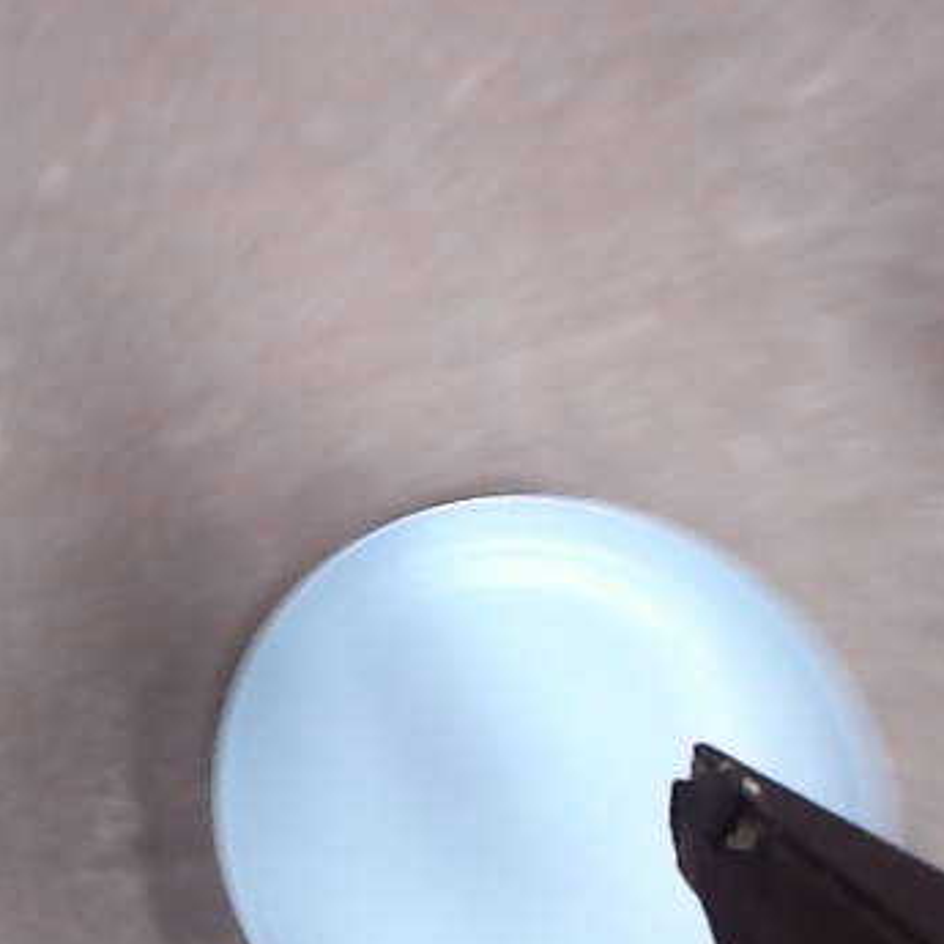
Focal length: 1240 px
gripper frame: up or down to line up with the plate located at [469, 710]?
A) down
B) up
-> A
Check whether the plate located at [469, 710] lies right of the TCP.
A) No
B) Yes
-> B
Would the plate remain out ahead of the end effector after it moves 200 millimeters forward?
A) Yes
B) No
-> A
